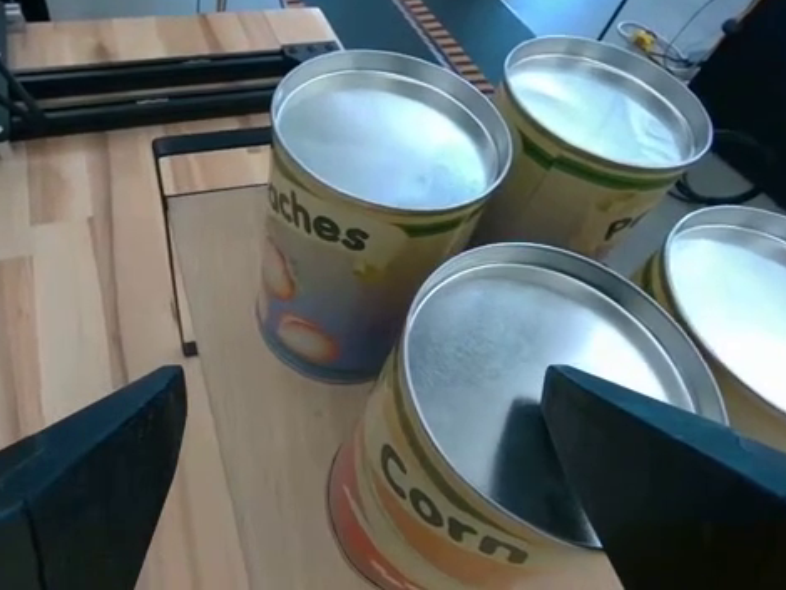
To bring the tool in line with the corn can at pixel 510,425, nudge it right.
